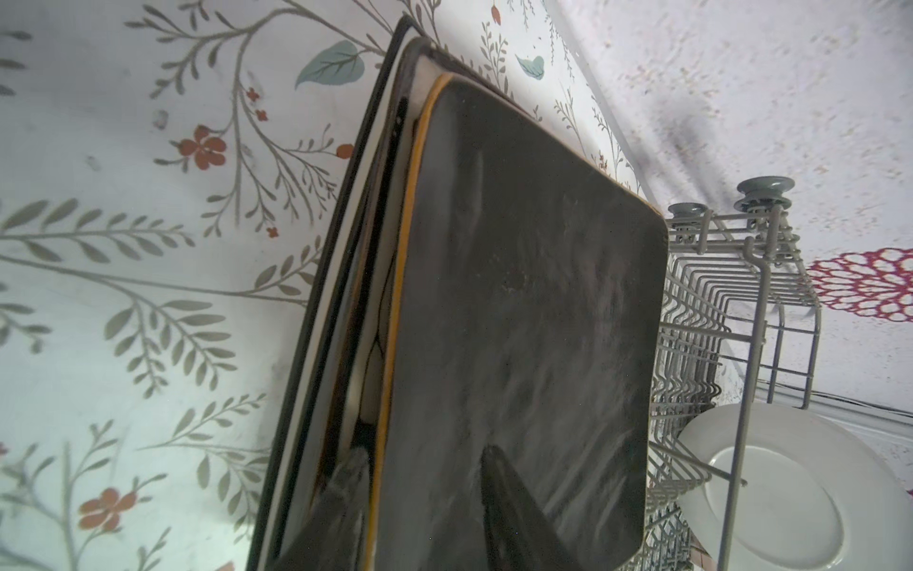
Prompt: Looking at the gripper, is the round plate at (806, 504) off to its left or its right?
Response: Right.

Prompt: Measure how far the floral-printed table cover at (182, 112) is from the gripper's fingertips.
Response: 5.2 inches.

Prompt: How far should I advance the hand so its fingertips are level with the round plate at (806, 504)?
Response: 4.7 inches.

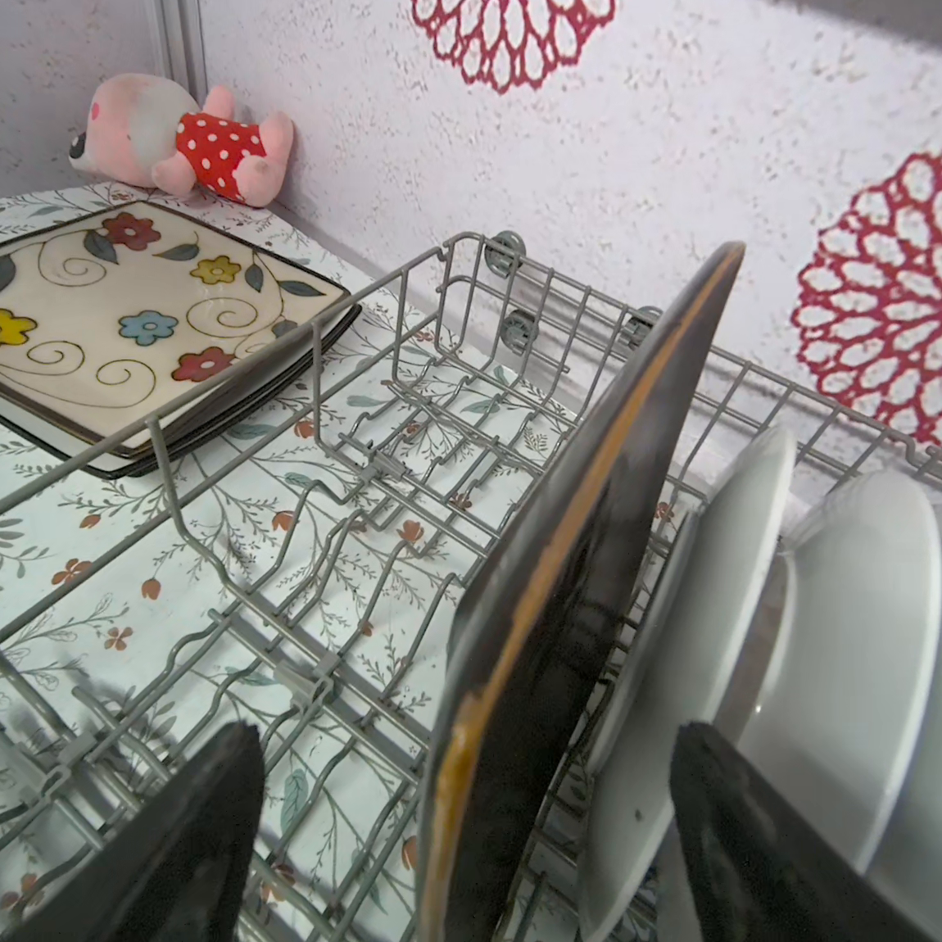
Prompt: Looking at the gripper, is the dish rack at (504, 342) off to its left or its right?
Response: Right.

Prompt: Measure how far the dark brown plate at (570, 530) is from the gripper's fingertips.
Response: 1.6 inches.

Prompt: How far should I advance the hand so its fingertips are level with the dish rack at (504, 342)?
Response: 15.1 inches.

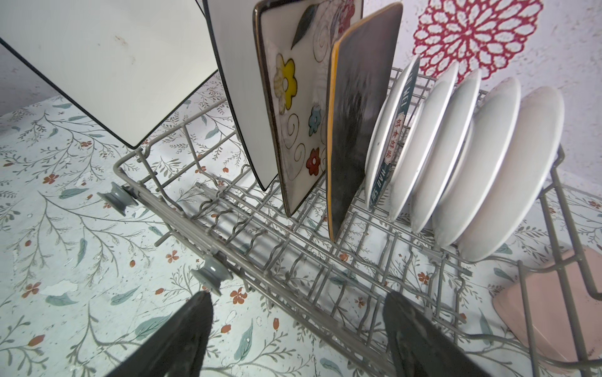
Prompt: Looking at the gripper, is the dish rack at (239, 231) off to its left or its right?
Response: Left.

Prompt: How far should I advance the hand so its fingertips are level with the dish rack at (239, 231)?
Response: 5.9 inches.

